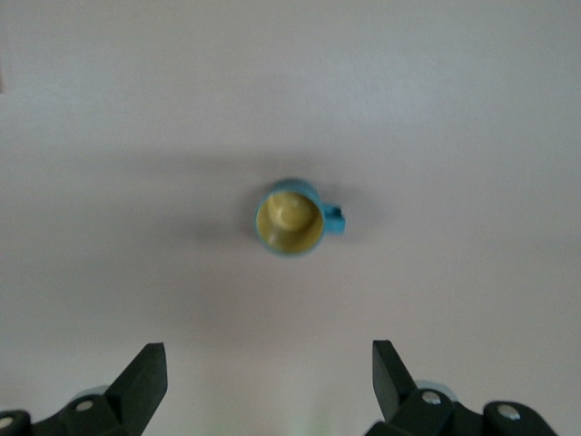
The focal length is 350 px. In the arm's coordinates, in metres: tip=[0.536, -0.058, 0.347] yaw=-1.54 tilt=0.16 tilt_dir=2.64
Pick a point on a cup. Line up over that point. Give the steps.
Cup: at (293, 220)
Spot straight below the gripper: (301, 202)
Offset right in the image: about -0.012 m
Offset up in the image: about -0.026 m
Image right, in the arm's axes = (cos(yaw), sin(yaw)) = (cos(-1.54), sin(-1.54)) = (0.031, -1.000)
Image up, in the arm's axes = (-sin(yaw), cos(yaw)) = (1.000, 0.031)
Move = offset right * image right + offset up * image up = -0.012 * (0.031, -1.000) + (-0.026) * (1.000, 0.031) = (-0.026, 0.011) m
Goal = tip + move = (0.536, -0.058) + (-0.026, 0.011) = (0.510, -0.047) m
Length of the move = sqrt((-0.026)^2 + 0.011^2) = 0.028 m
Lined up before the move (within 0.02 m)? 0.028 >= 0.02, so no
